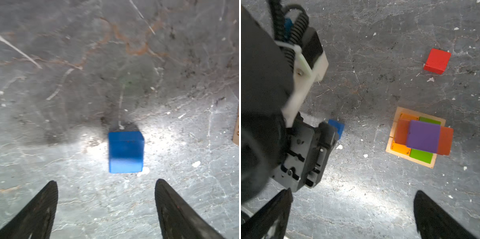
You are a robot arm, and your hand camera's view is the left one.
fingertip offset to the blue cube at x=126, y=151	Right: 1.7 centimeters, up: 1.2 centimeters, forward: 2.3 centimeters.
